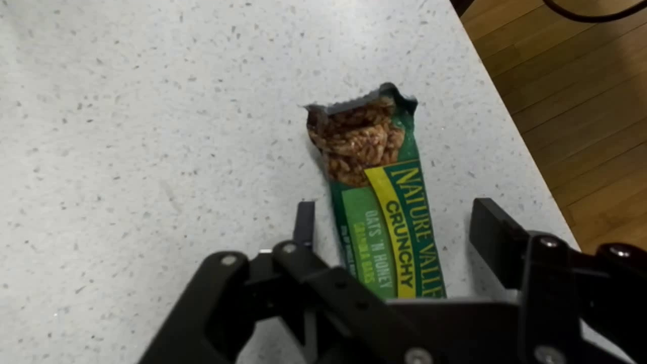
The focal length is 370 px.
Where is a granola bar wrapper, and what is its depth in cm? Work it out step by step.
Position in the image: (360, 129)
Edges: (332, 202), (424, 189)
Size in the image = √((424 − 332)² + (202 − 189)²) = 93 px
Real size ≈ 4.3 cm
Distance = focal length × real size ÷ size in the image = 370 × 4.3 ÷ 93 = 17.1 cm
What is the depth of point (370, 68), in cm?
18.3
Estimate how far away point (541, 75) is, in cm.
102.9
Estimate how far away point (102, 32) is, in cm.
18.2
